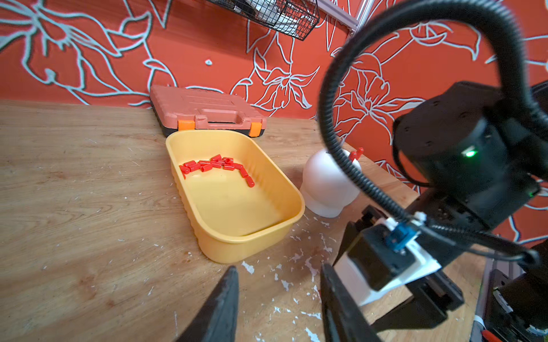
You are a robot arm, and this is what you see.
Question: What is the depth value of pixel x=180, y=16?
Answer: 0.478 m

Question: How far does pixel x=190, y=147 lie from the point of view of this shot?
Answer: 0.373 m

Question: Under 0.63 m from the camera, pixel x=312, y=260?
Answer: Yes

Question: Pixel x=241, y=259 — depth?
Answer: 0.250 m

